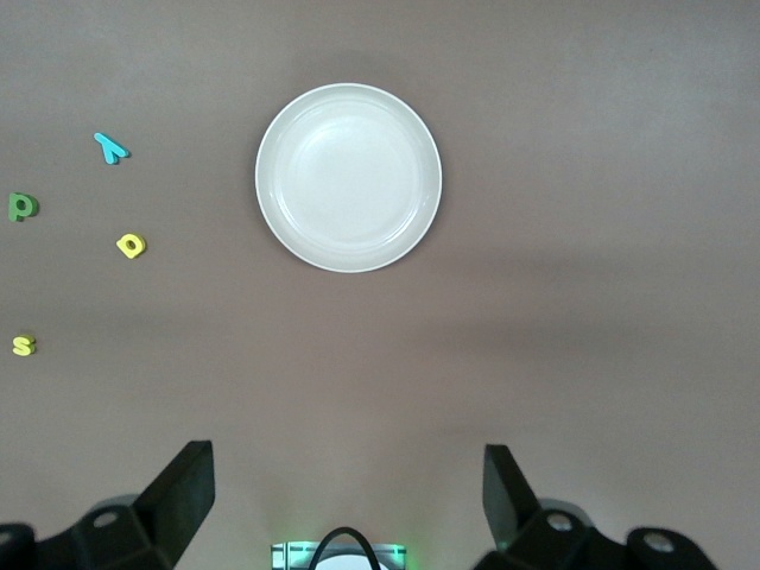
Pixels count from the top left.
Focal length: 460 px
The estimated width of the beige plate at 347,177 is 0.201 m.
